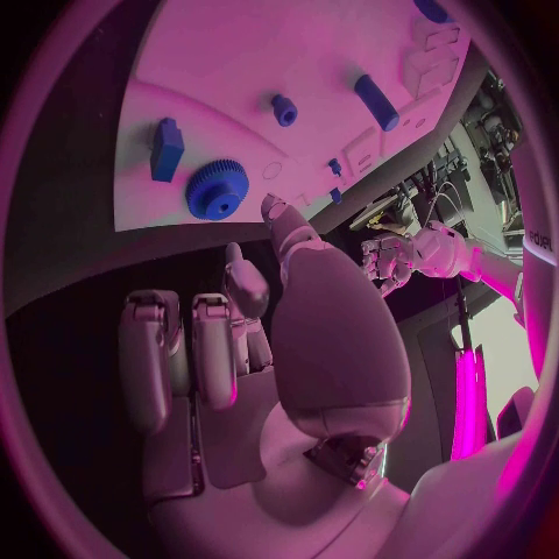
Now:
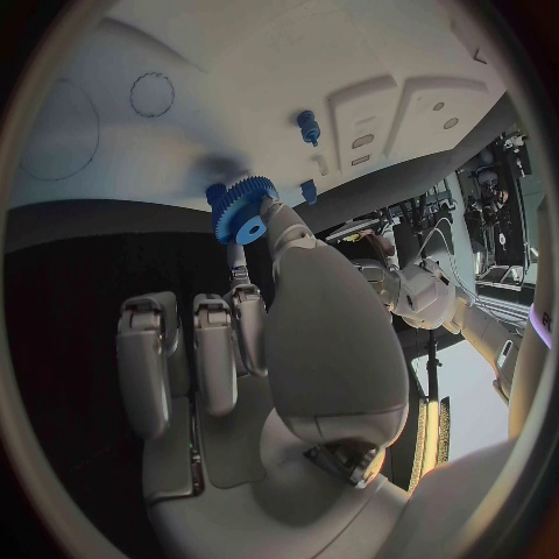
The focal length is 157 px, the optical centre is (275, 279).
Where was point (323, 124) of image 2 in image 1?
[342, 162]
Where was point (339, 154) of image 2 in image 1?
[351, 170]
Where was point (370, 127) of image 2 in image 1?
[367, 152]
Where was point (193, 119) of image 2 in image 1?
[284, 176]
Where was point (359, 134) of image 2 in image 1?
[361, 157]
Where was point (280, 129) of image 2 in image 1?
[320, 170]
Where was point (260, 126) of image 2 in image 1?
[311, 172]
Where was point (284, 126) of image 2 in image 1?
[322, 168]
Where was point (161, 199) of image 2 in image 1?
[253, 219]
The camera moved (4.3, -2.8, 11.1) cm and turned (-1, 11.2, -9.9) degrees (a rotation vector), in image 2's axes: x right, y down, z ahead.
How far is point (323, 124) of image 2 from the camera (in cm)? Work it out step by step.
Same point in image 1: (342, 162)
Lens distortion: too large to triangulate
Estimated depth ~ 10.2 cm
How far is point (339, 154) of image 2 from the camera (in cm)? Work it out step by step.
Same point in image 1: (351, 170)
Lens distortion: too large to triangulate
Estimated depth ~ 13.8 cm
